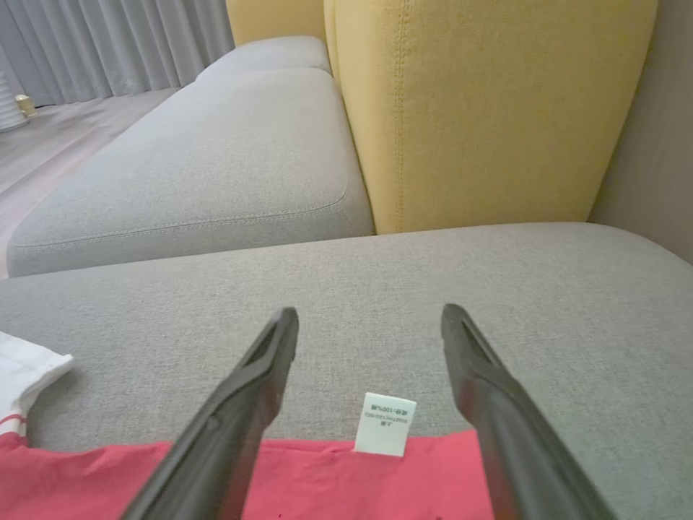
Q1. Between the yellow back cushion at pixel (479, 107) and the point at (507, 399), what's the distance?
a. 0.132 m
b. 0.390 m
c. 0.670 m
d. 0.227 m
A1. b. 0.390 m

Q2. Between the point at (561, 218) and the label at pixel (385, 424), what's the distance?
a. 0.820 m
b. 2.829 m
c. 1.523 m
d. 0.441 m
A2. d. 0.441 m

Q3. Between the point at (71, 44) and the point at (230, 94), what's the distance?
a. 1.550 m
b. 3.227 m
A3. b. 3.227 m

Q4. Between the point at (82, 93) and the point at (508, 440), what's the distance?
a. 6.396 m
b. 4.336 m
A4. b. 4.336 m

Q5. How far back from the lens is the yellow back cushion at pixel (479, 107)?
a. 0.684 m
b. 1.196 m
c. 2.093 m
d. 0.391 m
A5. d. 0.391 m

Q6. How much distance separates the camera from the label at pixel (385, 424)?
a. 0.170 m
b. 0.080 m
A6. a. 0.170 m

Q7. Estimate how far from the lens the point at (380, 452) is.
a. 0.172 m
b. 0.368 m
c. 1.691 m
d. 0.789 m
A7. a. 0.172 m

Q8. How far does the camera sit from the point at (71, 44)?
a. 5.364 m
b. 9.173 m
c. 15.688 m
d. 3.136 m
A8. d. 3.136 m

